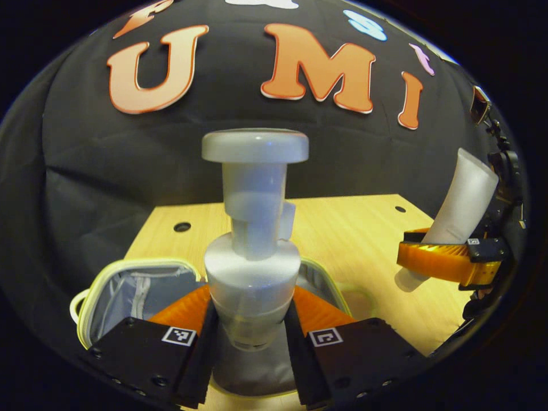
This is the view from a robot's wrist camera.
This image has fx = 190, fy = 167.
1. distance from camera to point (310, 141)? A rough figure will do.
Around 52 cm
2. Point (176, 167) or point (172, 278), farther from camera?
Point (176, 167)
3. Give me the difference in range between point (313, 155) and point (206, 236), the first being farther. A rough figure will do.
Around 8 cm
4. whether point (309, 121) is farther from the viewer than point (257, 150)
Yes
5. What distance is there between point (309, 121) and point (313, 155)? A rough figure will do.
Around 13 cm
